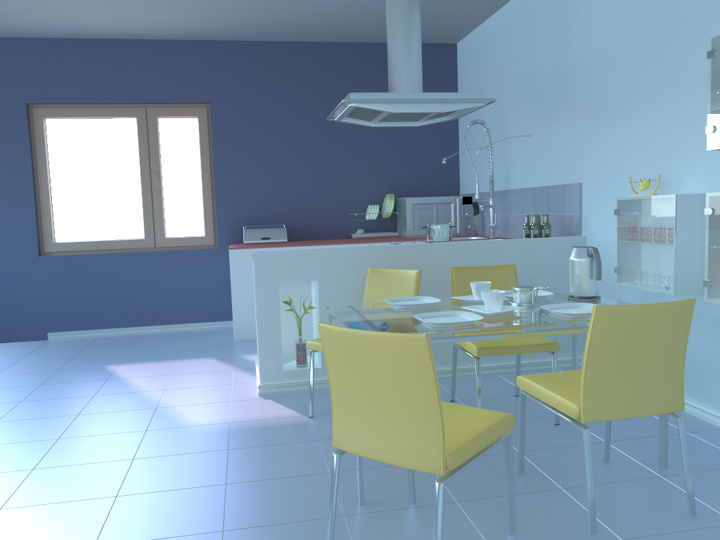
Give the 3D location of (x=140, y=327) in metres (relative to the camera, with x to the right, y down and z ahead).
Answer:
(-1.91, 0.50, 5.43)

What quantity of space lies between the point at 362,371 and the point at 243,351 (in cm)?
312

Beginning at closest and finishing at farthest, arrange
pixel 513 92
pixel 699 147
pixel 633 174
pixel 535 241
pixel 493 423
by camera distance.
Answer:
pixel 493 423, pixel 699 147, pixel 633 174, pixel 535 241, pixel 513 92

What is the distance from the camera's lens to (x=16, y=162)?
16.9 ft

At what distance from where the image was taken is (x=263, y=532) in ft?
6.44

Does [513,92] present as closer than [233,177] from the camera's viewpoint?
Yes

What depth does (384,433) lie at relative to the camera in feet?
5.35

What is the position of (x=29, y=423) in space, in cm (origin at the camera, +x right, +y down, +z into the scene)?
(-165, 77, 311)

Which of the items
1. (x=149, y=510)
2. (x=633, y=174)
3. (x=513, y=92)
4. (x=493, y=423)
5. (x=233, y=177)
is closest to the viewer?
(x=493, y=423)

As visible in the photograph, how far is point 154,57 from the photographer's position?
527 centimetres

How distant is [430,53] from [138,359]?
12.0ft

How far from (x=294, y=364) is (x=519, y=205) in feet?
6.88

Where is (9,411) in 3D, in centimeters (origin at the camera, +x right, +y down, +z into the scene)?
(-187, 76, 332)

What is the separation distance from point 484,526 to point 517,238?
3.00 metres

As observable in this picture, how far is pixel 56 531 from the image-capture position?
201cm

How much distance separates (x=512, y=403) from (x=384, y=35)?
355 cm

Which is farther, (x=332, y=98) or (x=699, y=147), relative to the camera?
(x=332, y=98)

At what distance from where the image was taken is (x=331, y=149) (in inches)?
221

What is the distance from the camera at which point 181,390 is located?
3.61m

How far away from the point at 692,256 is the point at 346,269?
171cm

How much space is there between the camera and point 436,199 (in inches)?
214

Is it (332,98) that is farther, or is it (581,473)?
(332,98)

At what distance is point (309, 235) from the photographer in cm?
564
